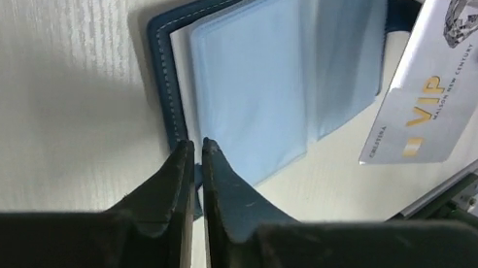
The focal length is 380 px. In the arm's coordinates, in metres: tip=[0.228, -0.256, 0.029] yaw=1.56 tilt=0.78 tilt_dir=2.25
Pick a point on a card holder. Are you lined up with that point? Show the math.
Card holder: at (266, 63)
Spot straight below the gripper: (174, 133)
Offset right in the picture ≈ 0.041 m
Offset up in the picture ≈ 0.026 m
Picture right, in the arm's axes = (cos(yaw), sin(yaw)) = (cos(1.56), sin(1.56)) = (0.011, 1.000)
Picture up, in the arm's axes = (-sin(yaw), cos(yaw)) = (-1.000, 0.011)
Move = offset right · picture right + offset up · picture up = 0.041 · (0.011, 1.000) + 0.026 · (-1.000, 0.011) = (-0.026, 0.041) m
Goal = tip + move = (0.228, -0.256) + (-0.026, 0.041) = (0.202, -0.215) m
Distance to move = √((-0.026)² + 0.041²) = 0.049 m
Lined up (within 0.02 m)? 0.049 ≥ 0.02, so no
